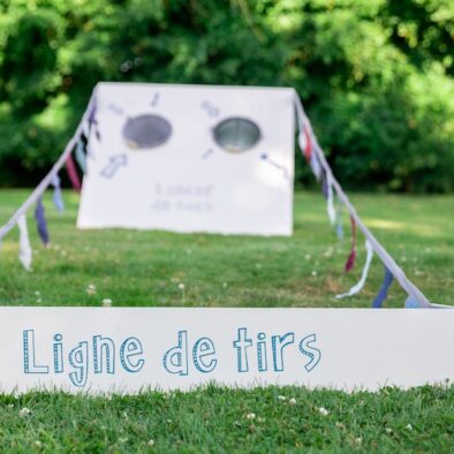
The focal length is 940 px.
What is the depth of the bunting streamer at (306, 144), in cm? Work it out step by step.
Opposite edges: (301, 124), (309, 161)
Real size ≈ 32.7 cm
Size in the image = √((309 - 301)² + (161 - 124)²) = 38 px
Depth = focal length × real size / size in the image = 940 × 32.7 / 38 = 808.9 cm
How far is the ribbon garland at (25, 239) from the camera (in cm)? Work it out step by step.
Opposite edges: (23, 214), (26, 270)
Real size ≈ 28.8 cm
Size in the image = √((26 - 23)² + (270 - 214)²) = 56 px
Depth = focal length × real size / size in the image = 940 × 28.8 / 56 = 483.4 cm
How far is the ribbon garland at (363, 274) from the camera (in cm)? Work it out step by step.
Opposite edges: (369, 241), (337, 298)
Real size ≈ 31.1 cm
Size in the image = √((369 - 337)² + (298 - 241)²) = 65 px
Depth = focal length × real size / size in the image = 940 × 31.1 / 65 = 449.8 cm
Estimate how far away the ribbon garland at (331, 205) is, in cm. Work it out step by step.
Opposite edges: (327, 181), (334, 225)
Real size ≈ 32.0 cm
Size in the image = √((334 - 327)² + (225 - 181)²) = 45 px
Depth = focal length × real size / size in the image = 940 × 32.0 / 45 = 668.4 cm
